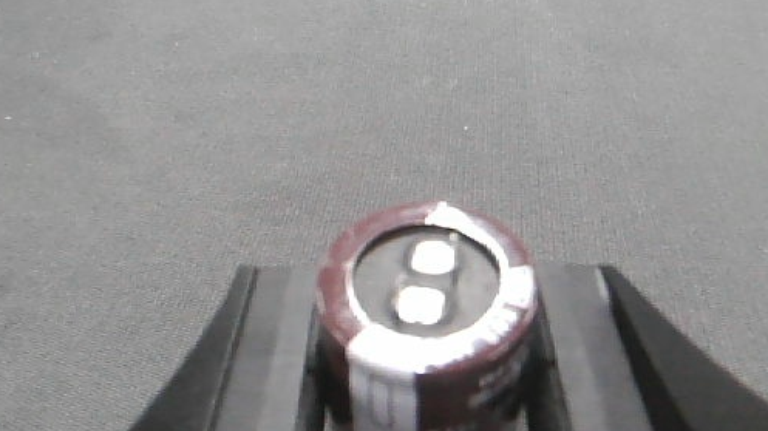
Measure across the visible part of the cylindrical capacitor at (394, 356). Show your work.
Real size ≈ 2.5 cm
Edge pixels: (323, 356), (527, 356)
Size in pixels = 527 - 323 = 204 px
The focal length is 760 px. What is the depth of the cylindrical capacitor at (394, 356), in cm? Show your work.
Depth = focal length * real size / size in pixels = 760 * 2.5 / 204 = 9.3 cm
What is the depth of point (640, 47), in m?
0.517
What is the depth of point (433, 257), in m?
0.104
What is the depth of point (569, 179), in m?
0.405
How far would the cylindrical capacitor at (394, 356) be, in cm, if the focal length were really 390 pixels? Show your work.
Depth = focal length * real size / size in pixels = 390 * 2.5 / 204 = 4.8 cm
